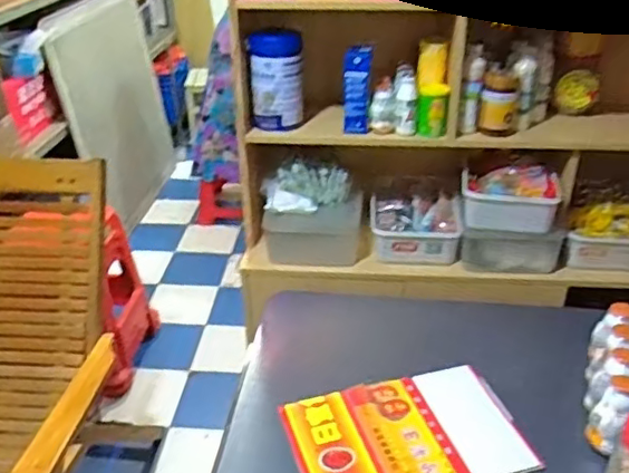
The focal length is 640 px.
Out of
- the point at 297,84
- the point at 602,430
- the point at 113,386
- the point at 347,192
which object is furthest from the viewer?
the point at 113,386

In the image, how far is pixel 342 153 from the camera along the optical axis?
1712 mm

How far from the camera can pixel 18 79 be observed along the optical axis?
2.145 m

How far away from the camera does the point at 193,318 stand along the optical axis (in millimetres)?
2426

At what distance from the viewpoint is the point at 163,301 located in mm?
2482

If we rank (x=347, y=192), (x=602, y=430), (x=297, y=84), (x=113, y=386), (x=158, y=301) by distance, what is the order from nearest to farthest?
(x=602, y=430)
(x=297, y=84)
(x=347, y=192)
(x=113, y=386)
(x=158, y=301)

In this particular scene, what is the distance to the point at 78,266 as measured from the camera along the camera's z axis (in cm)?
156.5

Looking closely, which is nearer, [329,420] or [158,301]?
[329,420]

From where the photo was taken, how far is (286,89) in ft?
5.078

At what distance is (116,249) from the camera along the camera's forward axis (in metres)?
1.968

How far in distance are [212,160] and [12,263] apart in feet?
3.878

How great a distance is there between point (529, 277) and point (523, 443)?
0.796m

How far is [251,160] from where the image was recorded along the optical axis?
161.7cm

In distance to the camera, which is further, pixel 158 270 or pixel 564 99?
pixel 158 270

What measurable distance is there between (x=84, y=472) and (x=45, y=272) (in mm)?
574

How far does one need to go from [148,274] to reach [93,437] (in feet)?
3.773

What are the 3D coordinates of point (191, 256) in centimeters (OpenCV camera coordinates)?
(-52.2, 8.3, 271.0)

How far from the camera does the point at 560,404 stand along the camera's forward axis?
3.122 ft

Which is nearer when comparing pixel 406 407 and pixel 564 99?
pixel 406 407

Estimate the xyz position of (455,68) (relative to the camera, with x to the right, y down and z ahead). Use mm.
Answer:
(325, -386, 1473)

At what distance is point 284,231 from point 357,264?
0.685 ft

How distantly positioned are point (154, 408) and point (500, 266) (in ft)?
3.664

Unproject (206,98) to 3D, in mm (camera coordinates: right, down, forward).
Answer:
(-465, -596, 2769)
